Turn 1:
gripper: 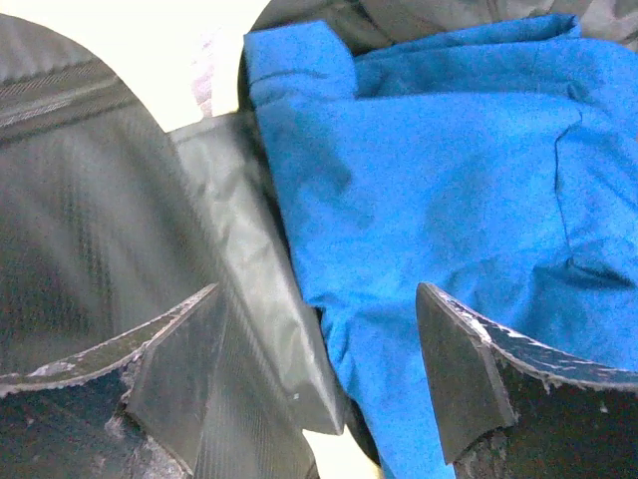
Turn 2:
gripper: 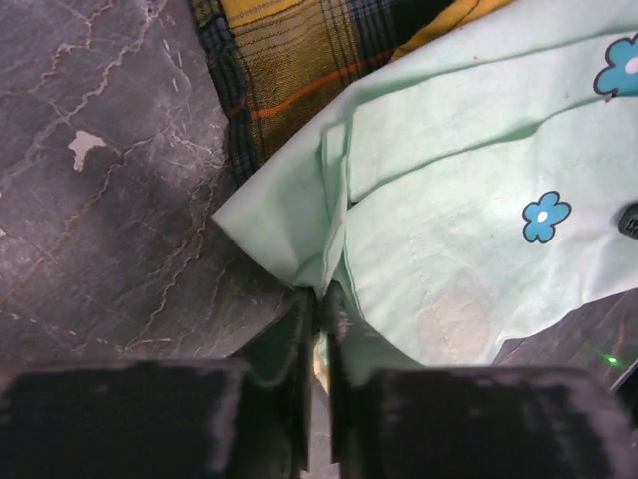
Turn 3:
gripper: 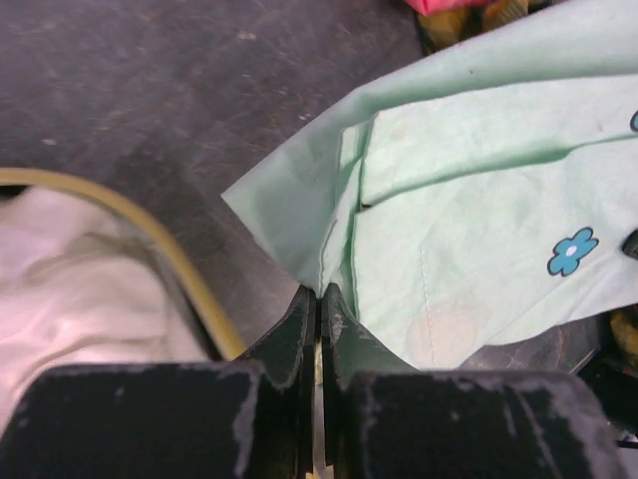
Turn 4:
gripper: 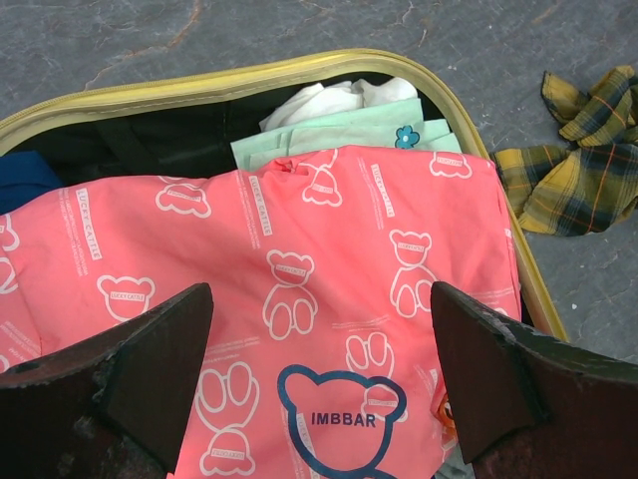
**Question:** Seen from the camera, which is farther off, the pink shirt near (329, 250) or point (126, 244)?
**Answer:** pink shirt near (329, 250)

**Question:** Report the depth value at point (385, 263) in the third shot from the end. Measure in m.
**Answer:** 0.145

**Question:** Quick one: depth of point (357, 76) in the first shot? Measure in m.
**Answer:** 0.266

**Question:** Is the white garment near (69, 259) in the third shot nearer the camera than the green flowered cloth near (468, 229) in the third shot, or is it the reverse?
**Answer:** green flowered cloth

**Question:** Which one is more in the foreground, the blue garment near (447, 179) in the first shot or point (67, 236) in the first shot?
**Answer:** point (67, 236) in the first shot

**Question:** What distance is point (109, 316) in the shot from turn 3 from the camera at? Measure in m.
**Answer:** 0.222

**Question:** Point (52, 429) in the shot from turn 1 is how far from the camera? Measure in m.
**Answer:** 0.052

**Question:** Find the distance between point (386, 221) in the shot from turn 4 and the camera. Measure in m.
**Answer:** 0.288

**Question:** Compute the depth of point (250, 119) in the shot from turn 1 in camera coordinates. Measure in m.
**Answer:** 0.257

